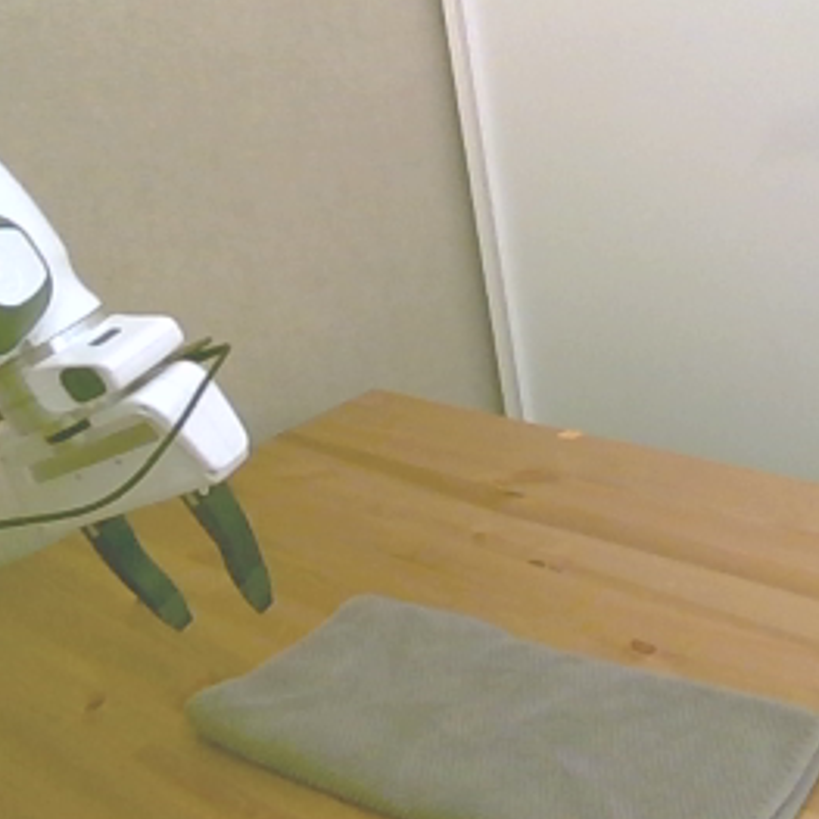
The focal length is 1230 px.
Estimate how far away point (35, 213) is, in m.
0.78
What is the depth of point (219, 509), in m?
0.80
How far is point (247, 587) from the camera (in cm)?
80.7
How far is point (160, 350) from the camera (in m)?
0.76
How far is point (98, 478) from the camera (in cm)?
80.8
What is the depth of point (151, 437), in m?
0.77
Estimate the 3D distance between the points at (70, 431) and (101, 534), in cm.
10.3
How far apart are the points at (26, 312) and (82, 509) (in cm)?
19.2
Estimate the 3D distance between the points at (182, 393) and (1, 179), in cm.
17.7
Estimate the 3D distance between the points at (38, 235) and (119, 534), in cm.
21.9
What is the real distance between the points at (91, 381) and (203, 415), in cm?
6.9
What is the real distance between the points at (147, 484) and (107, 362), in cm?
9.7
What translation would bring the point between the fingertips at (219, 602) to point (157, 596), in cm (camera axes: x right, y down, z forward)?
-4.6, -0.2, 1.0
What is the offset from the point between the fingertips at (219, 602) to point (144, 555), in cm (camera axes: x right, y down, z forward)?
-5.5, -2.9, 1.2
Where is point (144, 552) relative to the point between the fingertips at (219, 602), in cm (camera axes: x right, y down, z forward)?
-5.5, -3.1, 1.2
